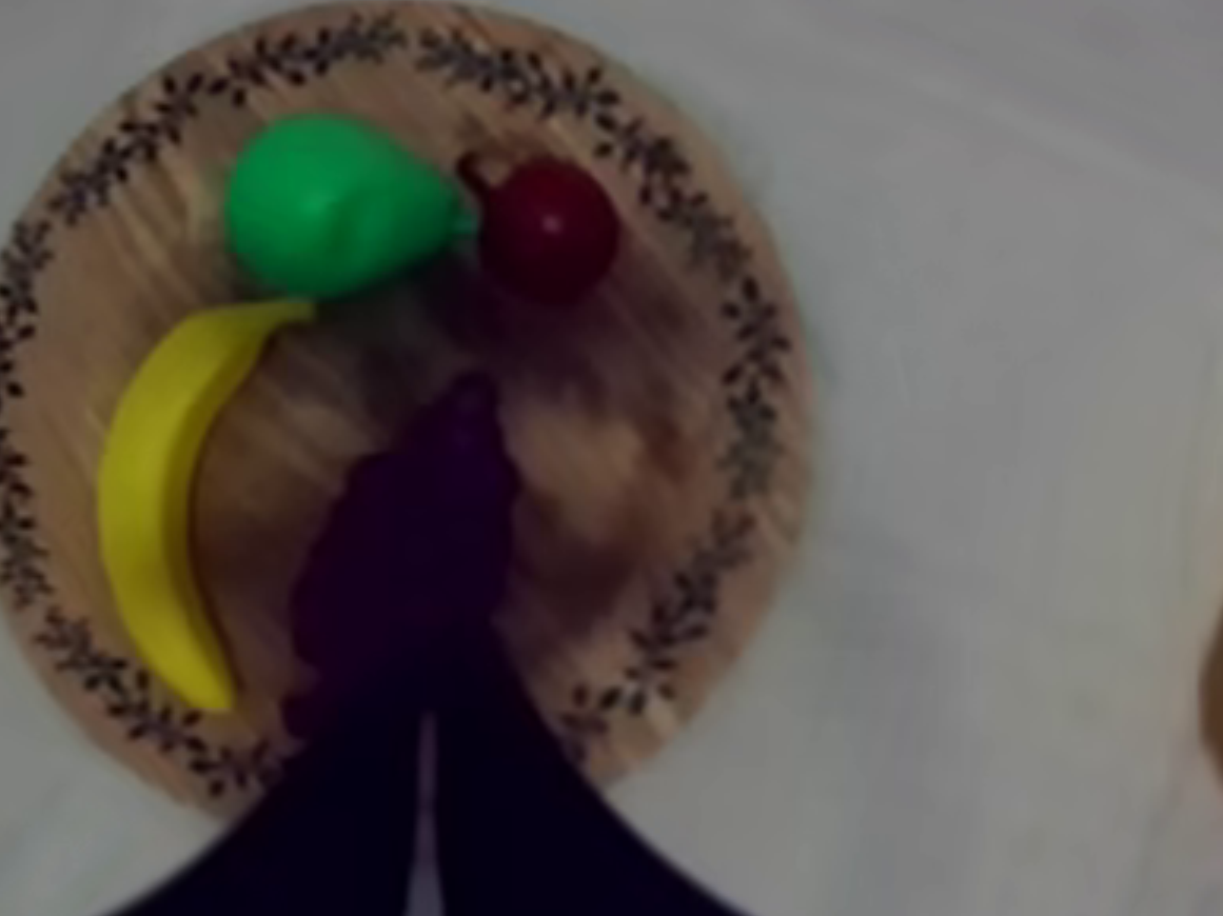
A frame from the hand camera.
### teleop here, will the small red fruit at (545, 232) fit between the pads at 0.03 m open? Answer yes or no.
no

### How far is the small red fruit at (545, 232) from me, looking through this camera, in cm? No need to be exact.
Approximately 39 cm.

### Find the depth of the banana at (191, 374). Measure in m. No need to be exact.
0.41 m.

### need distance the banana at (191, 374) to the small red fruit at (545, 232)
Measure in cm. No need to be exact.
I'd say 13 cm.

